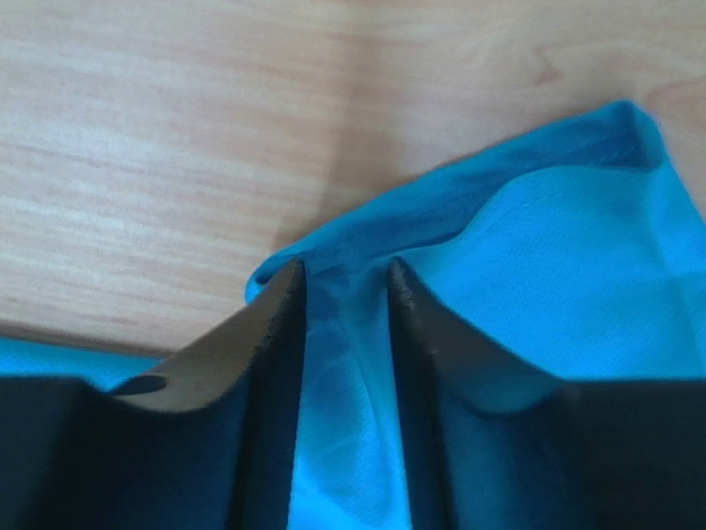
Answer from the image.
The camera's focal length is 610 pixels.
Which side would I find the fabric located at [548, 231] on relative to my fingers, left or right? right
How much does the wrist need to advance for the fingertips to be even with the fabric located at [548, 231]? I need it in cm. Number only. 1.2
